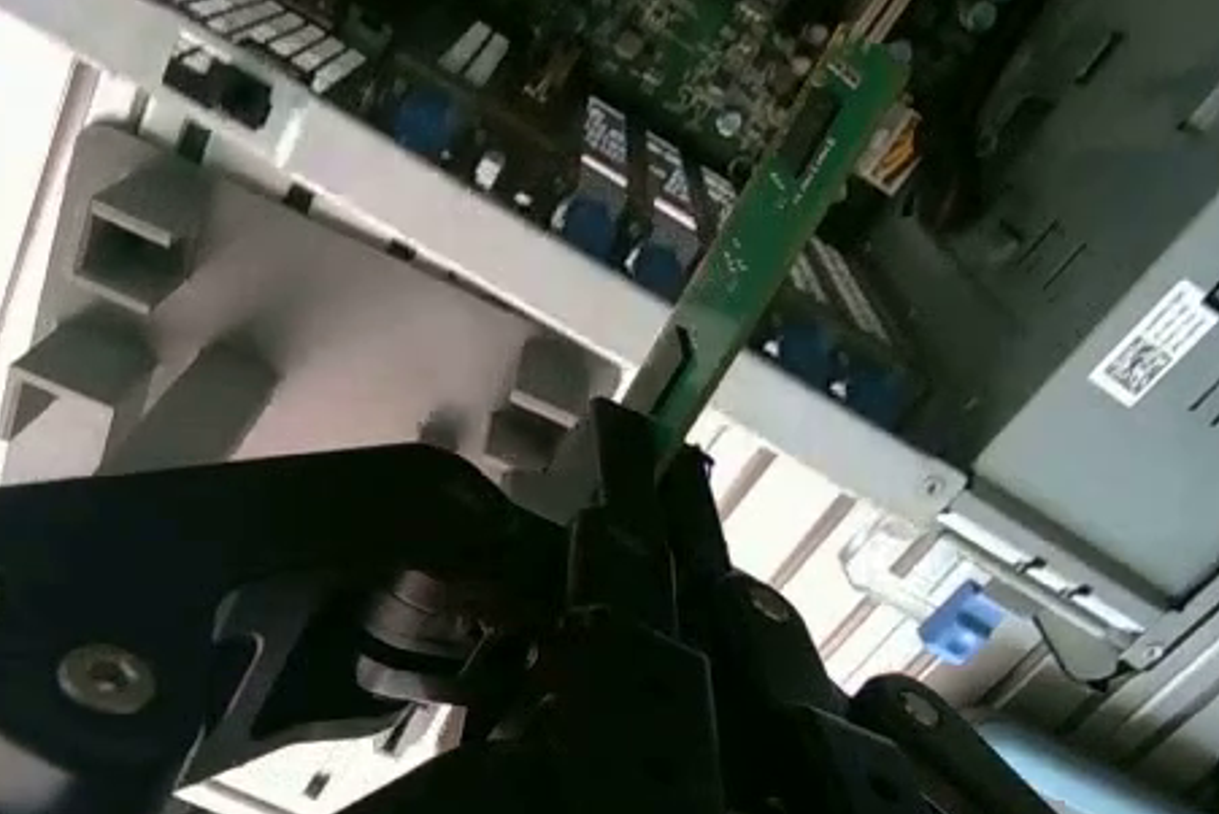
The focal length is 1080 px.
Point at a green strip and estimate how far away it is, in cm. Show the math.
Location: (793, 190)
Opposite edges: (655, 417), (877, 50)
Apparent size = √((877 − 655)² + (417 − 50)²) = 429 px
Actual size ≈ 5.9 cm
Distance from the camera = focal length × actual size ÷ apparent size = 1080 × 5.9 ÷ 429 = 14.9 cm
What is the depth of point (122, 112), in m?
0.363
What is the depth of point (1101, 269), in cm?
22.9
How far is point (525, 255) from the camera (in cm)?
21.2
